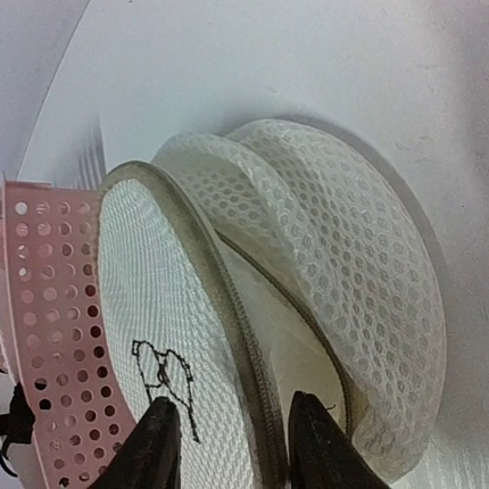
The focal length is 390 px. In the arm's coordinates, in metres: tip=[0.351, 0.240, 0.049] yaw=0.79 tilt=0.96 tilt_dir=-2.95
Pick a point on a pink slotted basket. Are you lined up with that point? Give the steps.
Pink slotted basket: pixel (38, 239)
Going straight down, the gripper lands at: (353, 360)
Offset right in the image ≈ -0.195 m
Offset up in the image ≈ 0.042 m
Image right, in the arm's axes = (cos(yaw), sin(yaw)) = (cos(0.79), sin(0.79)) = (0.704, 0.710)
Image up, in the arm's axes = (-sin(yaw), cos(yaw)) = (-0.710, 0.704)
Move = offset right × image right + offset up × image up = -0.195 × (0.704, 0.710) + 0.042 × (-0.710, 0.704) = (-0.167, -0.109) m
Target = tip + move = (0.351, 0.240) + (-0.167, -0.109) = (0.184, 0.131) m
Distance to move = √((-0.167)² + (-0.109)²) = 0.199 m
Lined up (within 0.02 m)? 0.199 ≥ 0.02, so no
